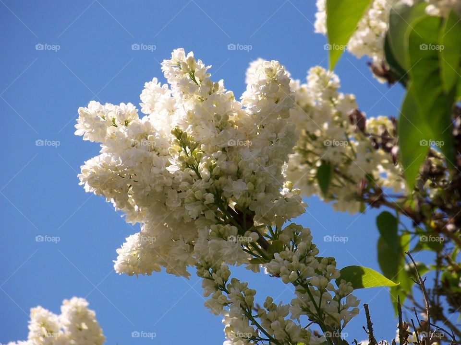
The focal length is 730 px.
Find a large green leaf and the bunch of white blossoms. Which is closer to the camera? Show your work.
Large green leaf: pixel (430, 80), depth ≈ 43.6 cm
Bunch of white blossoms: pixel (192, 160), depth ≈ 61.8 cm
Comparison: 43.6 < 61.8
Answer: large green leaf
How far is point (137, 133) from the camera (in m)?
0.64
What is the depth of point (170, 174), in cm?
63.2
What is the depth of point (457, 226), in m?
0.74
